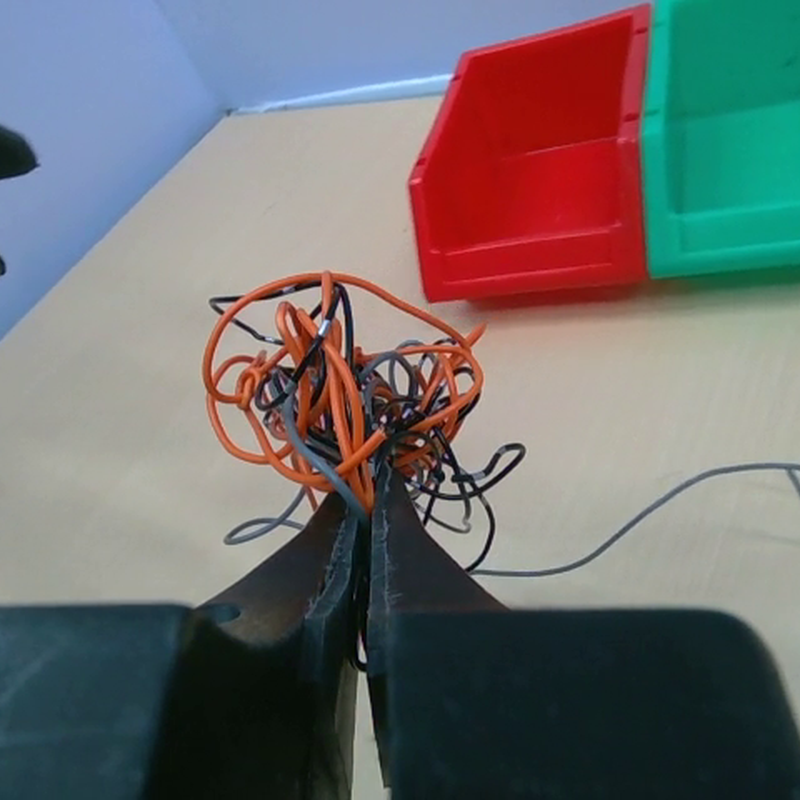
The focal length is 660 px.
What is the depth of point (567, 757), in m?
0.029
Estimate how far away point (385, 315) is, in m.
0.421
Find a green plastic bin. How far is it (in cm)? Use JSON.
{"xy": [785, 104], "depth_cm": 39.2}
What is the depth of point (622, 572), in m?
0.262
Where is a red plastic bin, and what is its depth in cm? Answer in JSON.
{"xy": [527, 199], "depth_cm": 43.6}
